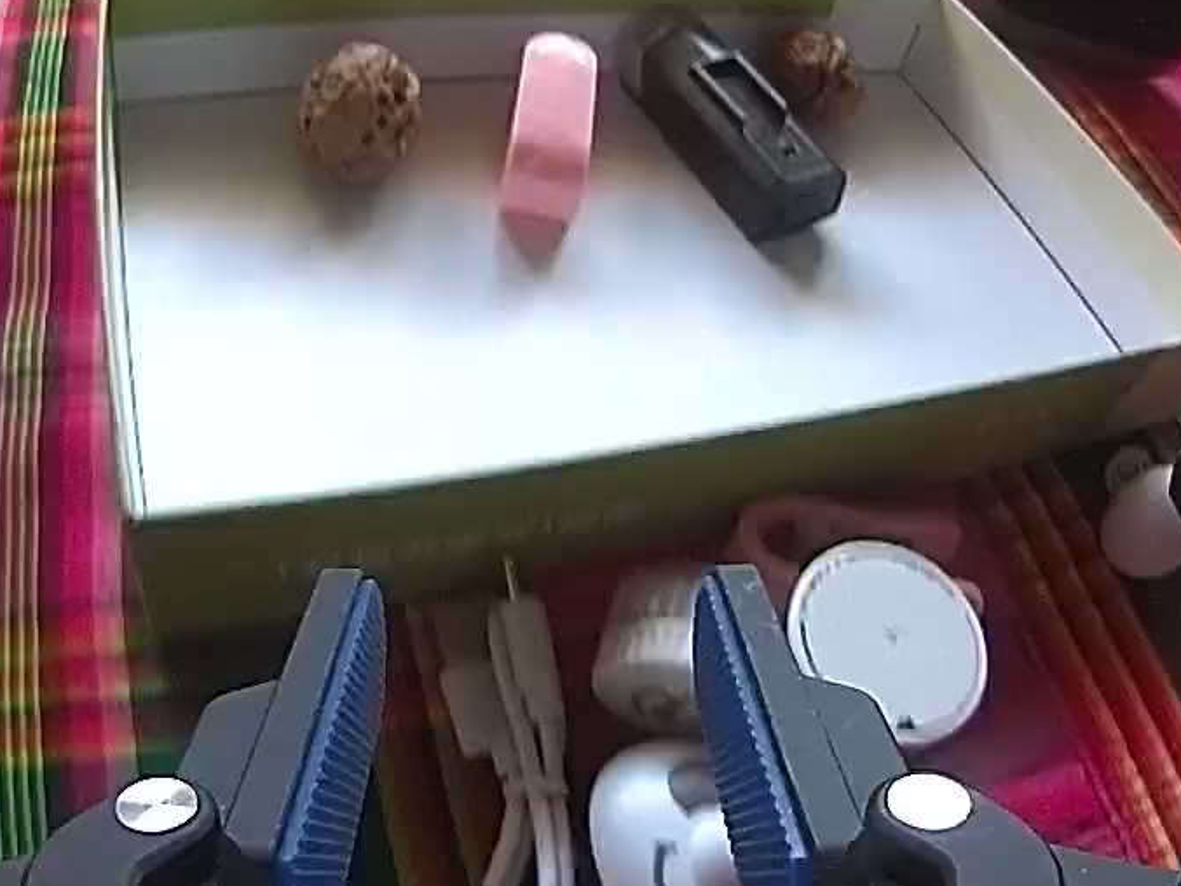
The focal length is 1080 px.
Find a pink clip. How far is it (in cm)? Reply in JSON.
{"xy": [545, 143], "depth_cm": 23.2}
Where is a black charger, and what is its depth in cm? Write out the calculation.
Pixel: (735, 143)
Endpoints: (684, 163), (777, 88)
Apparent size = √((777 − 684)² + (163 − 88)²) = 119 px
True size ≈ 3.0 cm
Depth = focal length × true size / apparent size = 1080 × 3.0 / 119 = 27.2 cm
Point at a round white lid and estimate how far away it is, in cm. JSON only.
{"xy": [887, 635], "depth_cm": 15.2}
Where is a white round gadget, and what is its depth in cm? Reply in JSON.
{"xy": [681, 855], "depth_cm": 13.2}
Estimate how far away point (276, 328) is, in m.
0.211
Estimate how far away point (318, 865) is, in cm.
7.7
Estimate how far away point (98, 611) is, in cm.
16.4
